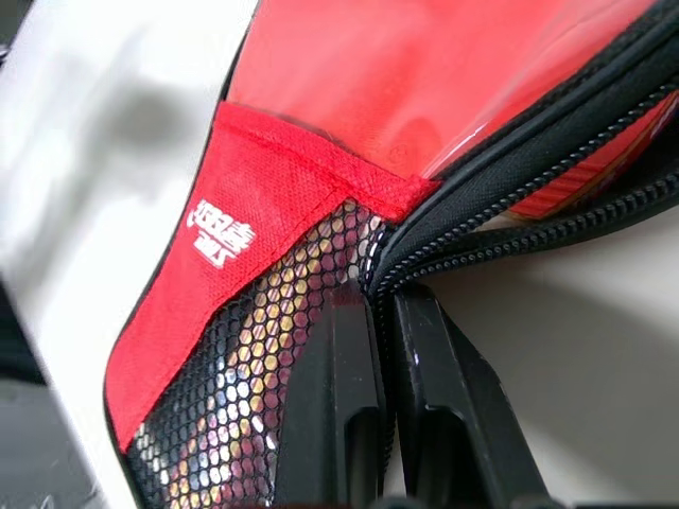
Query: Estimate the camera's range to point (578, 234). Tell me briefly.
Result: 3.0 in or so.
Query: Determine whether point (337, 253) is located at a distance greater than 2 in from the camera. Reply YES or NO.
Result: YES.
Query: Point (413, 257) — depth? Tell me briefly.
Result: Close to 3.2 in.
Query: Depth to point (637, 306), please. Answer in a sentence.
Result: It's roughly 3.4 in from the lens.
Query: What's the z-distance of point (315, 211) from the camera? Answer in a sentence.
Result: That's 4.1 in.
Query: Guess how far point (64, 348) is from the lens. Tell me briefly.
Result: 9.2 in, roughly.
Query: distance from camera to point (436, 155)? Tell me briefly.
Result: Close to 3.5 in.
